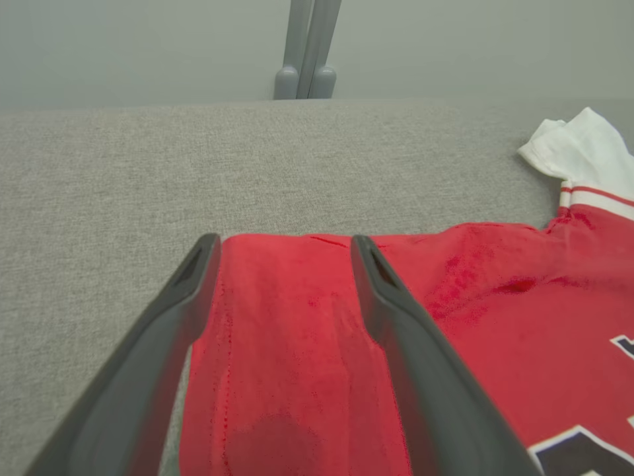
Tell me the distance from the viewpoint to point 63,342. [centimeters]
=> Its depth is about 12 centimeters.
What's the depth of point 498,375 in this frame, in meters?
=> Depth: 0.15 meters.
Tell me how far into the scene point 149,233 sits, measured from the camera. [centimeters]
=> It's roughly 16 centimeters from the lens.
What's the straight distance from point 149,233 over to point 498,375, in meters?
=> Around 0.18 meters.
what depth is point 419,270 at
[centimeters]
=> Around 16 centimeters.
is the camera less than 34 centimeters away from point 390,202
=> yes
